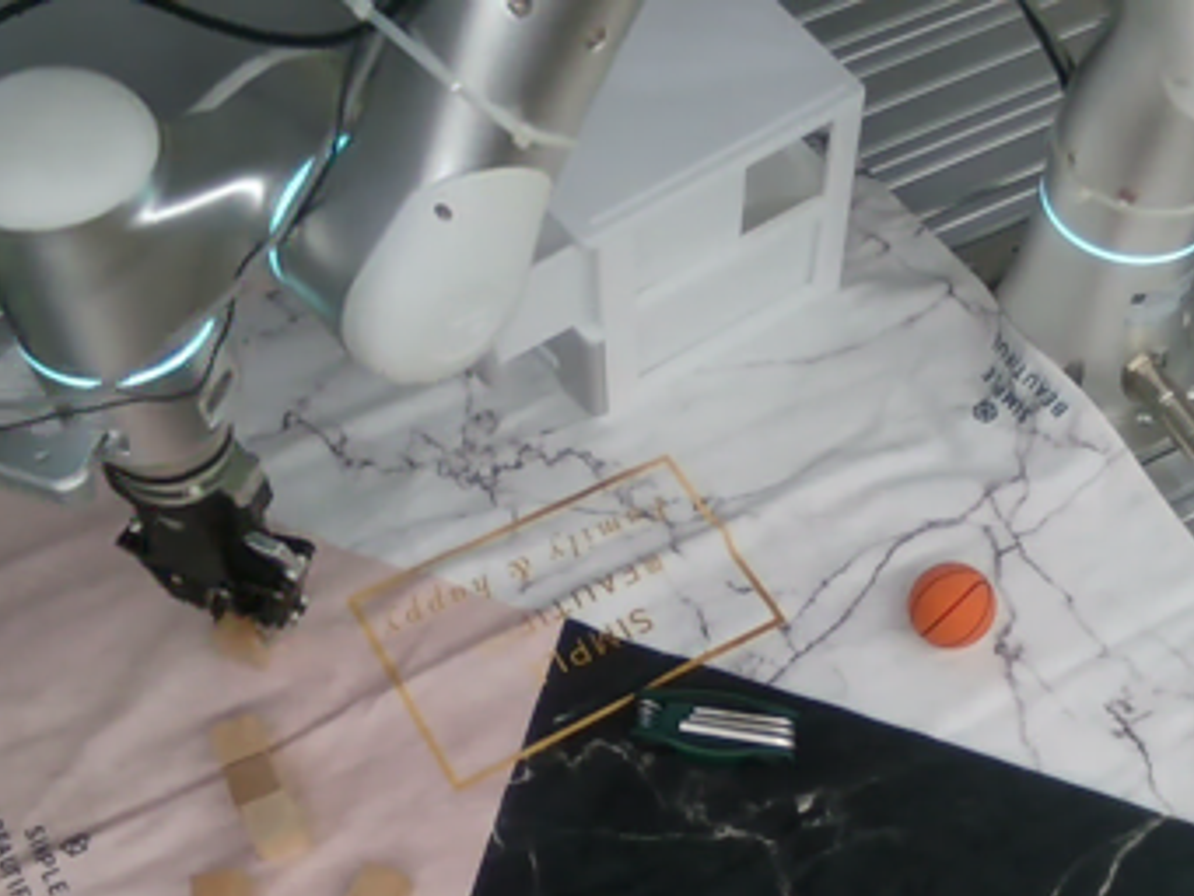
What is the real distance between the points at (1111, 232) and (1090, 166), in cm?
5.1
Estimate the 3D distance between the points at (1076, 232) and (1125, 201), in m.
0.051
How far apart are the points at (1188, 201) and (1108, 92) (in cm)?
9.5
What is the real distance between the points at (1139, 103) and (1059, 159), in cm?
9.5
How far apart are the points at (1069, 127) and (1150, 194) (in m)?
0.068
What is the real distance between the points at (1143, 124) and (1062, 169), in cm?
8.5
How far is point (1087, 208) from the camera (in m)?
1.061
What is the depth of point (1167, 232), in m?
1.060
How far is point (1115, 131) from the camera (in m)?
1.002
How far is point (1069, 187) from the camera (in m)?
1.064
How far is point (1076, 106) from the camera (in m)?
1.026
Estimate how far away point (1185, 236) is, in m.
1.069
